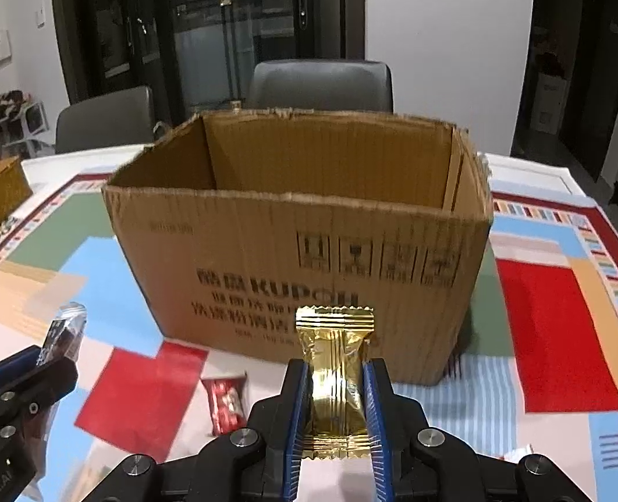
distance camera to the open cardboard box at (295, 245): 18.2 centimeters
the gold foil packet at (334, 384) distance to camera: 10.7 centimeters
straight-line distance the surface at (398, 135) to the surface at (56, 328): 26.9 centimeters
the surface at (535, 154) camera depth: 234.7 centimeters
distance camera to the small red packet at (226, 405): 22.4 centimeters
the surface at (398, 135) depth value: 27.2 centimeters
